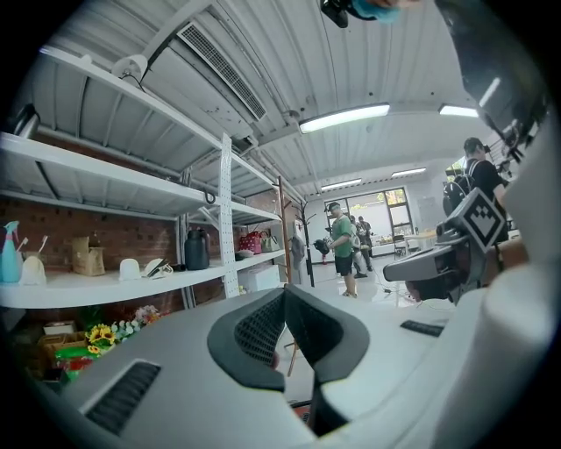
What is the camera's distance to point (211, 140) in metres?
0.718

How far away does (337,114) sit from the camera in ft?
3.948

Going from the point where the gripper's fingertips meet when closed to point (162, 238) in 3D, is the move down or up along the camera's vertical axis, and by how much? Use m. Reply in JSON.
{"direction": "down", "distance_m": 0.069}

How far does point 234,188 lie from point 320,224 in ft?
13.784

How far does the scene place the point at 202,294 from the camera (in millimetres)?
1118

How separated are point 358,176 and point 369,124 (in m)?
2.491

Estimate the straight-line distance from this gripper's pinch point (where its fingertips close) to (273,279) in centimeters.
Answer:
140.6

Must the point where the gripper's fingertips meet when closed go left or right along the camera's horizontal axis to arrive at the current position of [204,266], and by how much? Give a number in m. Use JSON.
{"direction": "left", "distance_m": 0.430}

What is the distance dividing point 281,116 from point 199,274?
2139mm

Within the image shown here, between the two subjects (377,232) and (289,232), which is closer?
(289,232)

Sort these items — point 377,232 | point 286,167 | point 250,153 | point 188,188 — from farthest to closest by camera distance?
point 377,232 > point 286,167 > point 250,153 > point 188,188

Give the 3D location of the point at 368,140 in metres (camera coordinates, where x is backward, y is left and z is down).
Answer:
(-2.201, -1.770, -1.744)

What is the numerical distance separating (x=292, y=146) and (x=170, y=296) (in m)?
2.821

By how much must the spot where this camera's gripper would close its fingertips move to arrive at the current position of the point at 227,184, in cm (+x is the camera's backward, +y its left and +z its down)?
(-73.2, 39.0, -32.5)

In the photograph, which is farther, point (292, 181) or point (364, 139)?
point (292, 181)

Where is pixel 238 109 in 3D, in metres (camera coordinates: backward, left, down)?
(-1.173, 0.505, -1.305)

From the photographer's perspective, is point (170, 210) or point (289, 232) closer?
point (170, 210)

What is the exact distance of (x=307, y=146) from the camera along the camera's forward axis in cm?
237.7

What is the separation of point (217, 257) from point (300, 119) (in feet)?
7.322

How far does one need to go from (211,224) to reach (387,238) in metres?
5.996

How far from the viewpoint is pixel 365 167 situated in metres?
3.108

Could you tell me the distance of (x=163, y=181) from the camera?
43.6 cm

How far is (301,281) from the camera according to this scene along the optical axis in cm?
234.6

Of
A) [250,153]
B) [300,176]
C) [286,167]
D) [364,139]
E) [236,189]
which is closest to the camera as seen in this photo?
[236,189]

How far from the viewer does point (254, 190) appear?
1740 mm

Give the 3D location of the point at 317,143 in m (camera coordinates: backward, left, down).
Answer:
(-2.289, -0.664, -1.574)

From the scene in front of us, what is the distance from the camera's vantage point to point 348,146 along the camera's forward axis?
2428mm
